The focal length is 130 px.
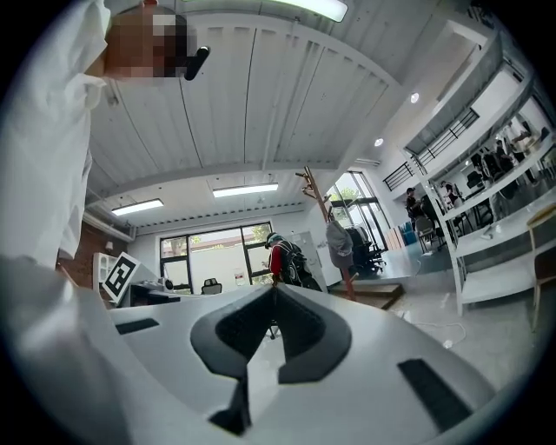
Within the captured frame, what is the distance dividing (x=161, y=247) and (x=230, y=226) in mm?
2371

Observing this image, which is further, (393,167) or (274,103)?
(393,167)

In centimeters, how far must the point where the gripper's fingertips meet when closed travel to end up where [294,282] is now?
157.2

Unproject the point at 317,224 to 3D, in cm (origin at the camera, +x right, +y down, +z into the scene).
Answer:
(133.6, 10.8, 435.2)

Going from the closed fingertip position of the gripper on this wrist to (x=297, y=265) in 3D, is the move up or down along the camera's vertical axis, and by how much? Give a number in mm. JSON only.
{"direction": "down", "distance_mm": 520}

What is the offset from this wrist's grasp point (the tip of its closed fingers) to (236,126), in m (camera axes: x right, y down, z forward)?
(-0.554, -1.342, 1.405)

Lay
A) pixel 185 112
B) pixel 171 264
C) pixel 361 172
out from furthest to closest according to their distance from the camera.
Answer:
1. pixel 361 172
2. pixel 171 264
3. pixel 185 112

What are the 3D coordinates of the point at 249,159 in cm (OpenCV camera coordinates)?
(-49.6, -108.5, 214.5)

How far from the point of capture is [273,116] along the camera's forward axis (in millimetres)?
1309

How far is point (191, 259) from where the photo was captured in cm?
337.2

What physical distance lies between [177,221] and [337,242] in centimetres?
423.3

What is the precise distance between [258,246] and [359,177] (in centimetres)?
621.0

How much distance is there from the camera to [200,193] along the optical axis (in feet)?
8.498

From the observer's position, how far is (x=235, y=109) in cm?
129.2

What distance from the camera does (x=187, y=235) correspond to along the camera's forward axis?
11.624 feet

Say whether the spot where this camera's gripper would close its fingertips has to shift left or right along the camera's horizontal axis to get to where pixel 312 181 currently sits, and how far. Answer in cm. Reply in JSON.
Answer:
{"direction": "right", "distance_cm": 24.2}

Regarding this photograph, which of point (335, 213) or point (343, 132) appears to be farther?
point (335, 213)

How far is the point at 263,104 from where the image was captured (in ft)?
4.305

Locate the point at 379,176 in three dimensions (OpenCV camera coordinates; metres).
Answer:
(5.757, -2.546, 6.199)

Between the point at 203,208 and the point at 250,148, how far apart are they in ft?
6.946

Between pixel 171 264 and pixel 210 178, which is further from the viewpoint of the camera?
pixel 171 264

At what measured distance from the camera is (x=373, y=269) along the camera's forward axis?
3.006 metres

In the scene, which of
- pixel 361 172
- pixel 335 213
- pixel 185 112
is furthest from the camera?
pixel 361 172

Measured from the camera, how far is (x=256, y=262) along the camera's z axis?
3.749 meters

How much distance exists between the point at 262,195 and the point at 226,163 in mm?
1397

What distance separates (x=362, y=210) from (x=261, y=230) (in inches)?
159.77

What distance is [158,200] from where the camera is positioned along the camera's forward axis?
1.826 metres
